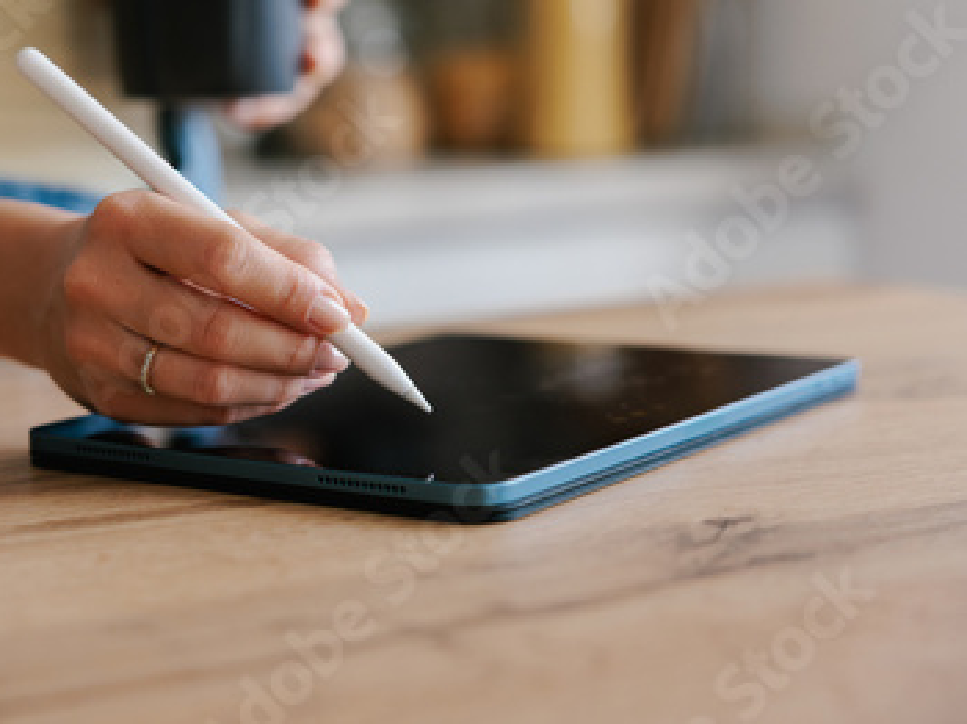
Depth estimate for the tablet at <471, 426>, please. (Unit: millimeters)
Depth: 709 millimeters.
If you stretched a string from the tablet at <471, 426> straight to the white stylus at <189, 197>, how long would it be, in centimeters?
About 11.1 centimeters apart.
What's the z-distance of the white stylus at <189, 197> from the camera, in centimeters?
71.0 centimeters.
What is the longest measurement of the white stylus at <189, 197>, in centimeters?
16.5 centimeters or so.
